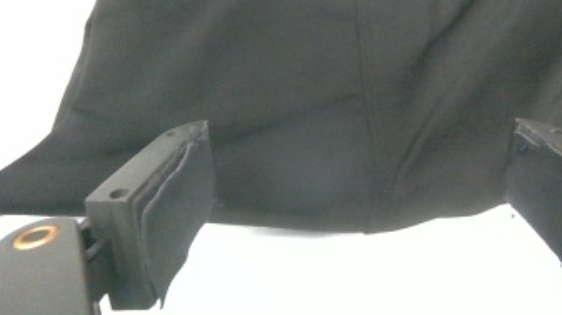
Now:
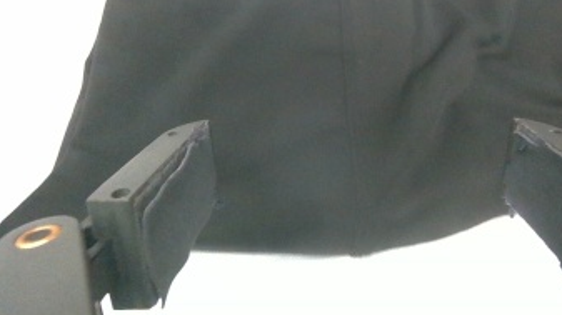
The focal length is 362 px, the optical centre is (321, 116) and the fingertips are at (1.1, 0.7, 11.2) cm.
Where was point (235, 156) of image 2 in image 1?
[242, 119]
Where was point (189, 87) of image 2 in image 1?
[193, 49]
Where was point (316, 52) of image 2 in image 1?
[328, 15]
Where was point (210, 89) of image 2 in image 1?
[216, 51]
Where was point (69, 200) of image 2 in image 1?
[67, 162]
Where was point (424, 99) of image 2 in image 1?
[443, 66]
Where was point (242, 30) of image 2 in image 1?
out of view
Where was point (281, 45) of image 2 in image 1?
[290, 7]
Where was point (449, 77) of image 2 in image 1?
[470, 45]
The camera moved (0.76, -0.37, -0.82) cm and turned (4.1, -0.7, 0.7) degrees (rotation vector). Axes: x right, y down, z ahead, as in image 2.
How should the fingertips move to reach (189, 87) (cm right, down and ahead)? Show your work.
Match in image 1: (193, 49)
Lens distortion: small
Corrected for the turn = (193, 49) rotated by (-4.1, 0.7, -0.7) degrees = (199, 77)
Disparity in x = 199 - 189 = 10 px
Pixels from centre = 199 - 321 = -122 px
Depth = (focal length * move right - pixels from centre * move ahead) / disparity = (362 * 0.76 - (-122) * (-0.82)) / 10 = (275.12 - 100.04) / 10 = 175.08 / 10 = 17.5 cm
Right of the camera = (x - centre x) * depth / focal length = (189 - 321) * 17.5 / 362 = -6.4 cm
Down from the camera = (y - centre y) * depth / focal length = (87 - 116) * 17.5 / 362 = -1.4 cm
From the fingertips = (right, down, depth) - fingertips = (-6.4, -1.4, 17.5) - (1.1, 0.7, 11.2) = (-7.5, -2.1, 6.3) cm
Is that point where the fingertips would close? no
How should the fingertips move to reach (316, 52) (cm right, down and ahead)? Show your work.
Match in image 1: (328, 15)
Lens distortion: small
Corrected for the turn = (328, 15) rotated by (-4.1, 0.7, -0.7) degrees = (331, 42)
Disparity in x = 331 - 316 = 15 px
Pixels from centre = 331 - 321 = 10 px
Depth = (focal length * move right - pixels from centre * move ahead) / disparity = (362 * 0.76 - 10 * (-0.82)) / 15 = (275.12 - (-8.2)) / 15 = 283.32 / 15 = 18.9 cm
Right of the camera = (x - centre x) * depth / focal length = (316 - 321) * 18.9 / 362 = -0.3 cm
Down from the camera = (y - centre y) * depth / focal length = (52 - 116) * 18.9 / 362 = -3.3 cm
From the fingertips = (right, down, depth) - fingertips = (-0.3, -3.3, 18.9) - (1.1, 0.7, 11.2) = (-1.4, -4.0, 7.7) cm
Is that point where the fingertips would close? no
